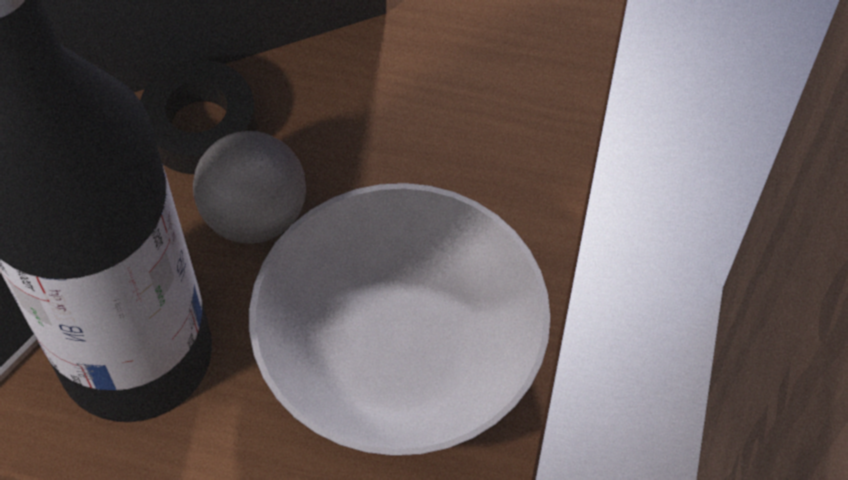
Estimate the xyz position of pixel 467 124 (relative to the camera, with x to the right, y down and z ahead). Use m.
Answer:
(0.023, -0.061, 0.786)

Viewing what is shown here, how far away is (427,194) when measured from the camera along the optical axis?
2.409 feet

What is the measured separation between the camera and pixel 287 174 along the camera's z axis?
2.349 feet

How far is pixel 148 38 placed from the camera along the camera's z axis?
0.76m

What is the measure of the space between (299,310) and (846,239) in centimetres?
39.2

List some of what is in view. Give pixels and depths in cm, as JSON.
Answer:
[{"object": "bowl", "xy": [399, 319], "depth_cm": 72.6}]

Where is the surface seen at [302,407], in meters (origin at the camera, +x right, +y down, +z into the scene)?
(-0.056, 0.078, 0.685)

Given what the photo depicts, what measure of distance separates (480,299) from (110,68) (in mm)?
228

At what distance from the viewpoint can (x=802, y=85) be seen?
68.21 inches

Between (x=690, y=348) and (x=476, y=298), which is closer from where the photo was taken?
(x=476, y=298)

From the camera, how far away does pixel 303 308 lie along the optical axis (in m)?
0.72

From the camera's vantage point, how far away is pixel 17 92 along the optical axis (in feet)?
1.64

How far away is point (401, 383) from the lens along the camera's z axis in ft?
2.33

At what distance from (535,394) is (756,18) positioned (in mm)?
1172

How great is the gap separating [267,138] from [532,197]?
142mm

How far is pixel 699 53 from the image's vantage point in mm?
1754

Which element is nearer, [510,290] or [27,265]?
[27,265]

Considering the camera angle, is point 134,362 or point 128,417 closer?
point 134,362
